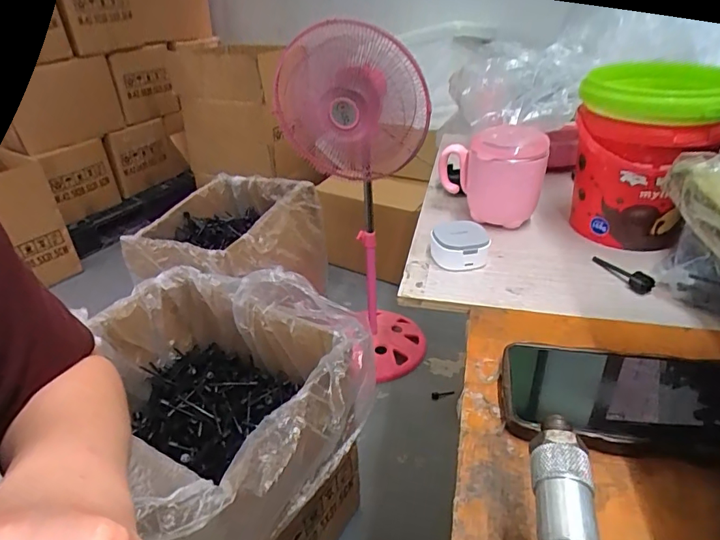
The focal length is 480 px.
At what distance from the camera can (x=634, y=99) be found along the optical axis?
0.405 meters

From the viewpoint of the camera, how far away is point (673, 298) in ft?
1.340

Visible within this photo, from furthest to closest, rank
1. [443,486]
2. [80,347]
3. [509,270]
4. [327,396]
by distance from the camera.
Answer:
[443,486], [327,396], [509,270], [80,347]

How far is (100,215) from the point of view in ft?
6.830

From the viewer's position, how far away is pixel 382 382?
1302 millimetres

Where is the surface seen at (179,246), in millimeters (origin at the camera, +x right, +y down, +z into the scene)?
(-412, -54, 1088)

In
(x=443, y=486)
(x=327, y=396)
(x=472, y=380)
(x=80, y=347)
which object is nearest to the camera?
(x=80, y=347)

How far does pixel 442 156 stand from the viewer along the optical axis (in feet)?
1.770

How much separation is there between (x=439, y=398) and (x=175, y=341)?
2.163ft

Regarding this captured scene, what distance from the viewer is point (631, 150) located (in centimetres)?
42.3

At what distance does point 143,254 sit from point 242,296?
406 millimetres

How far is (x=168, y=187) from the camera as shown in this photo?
91.89 inches

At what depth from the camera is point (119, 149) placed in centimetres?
218.8

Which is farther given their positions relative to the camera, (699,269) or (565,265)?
(565,265)

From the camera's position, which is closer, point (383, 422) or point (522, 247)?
point (522, 247)

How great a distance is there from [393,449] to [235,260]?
1.848ft

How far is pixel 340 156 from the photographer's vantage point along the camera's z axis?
1083mm

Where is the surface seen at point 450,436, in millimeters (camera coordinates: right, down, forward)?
(206, 378, 1083)

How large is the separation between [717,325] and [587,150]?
7.42 inches

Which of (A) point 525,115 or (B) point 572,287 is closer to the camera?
(B) point 572,287

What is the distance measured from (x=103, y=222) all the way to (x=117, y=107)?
0.503 metres

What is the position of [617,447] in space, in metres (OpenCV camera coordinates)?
(0.150, 0.103, 0.278)

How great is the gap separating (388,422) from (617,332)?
0.867 meters
